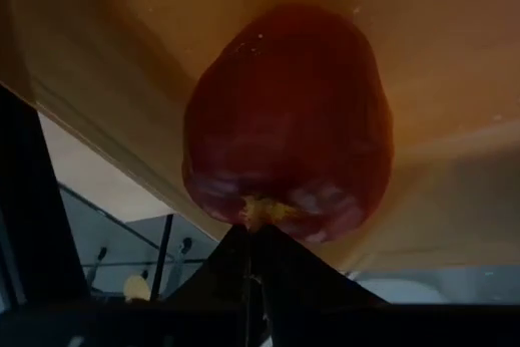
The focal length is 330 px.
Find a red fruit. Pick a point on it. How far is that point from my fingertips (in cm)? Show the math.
Where the fingertips would meet: pixel (256, 240), depth ≈ 11.0 cm
Red fruit: pixel (290, 149), depth ≈ 9.0 cm
Ahead = object depth - fingertip depth = 9.0 - 11.0 = -2.0 cm
Right of the fingertips ≈ 0.7 cm
Down from the fingertips ≈ -2.8 cm
Total distance = sqrt(ahead^2 + right^2 + down^2) = sqrt((-2.0)^2 + 0.7^2 + (-2.8)^2) = 3.5 cm
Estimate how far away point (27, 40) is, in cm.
11.4
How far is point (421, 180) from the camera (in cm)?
15.9
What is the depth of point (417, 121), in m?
0.158
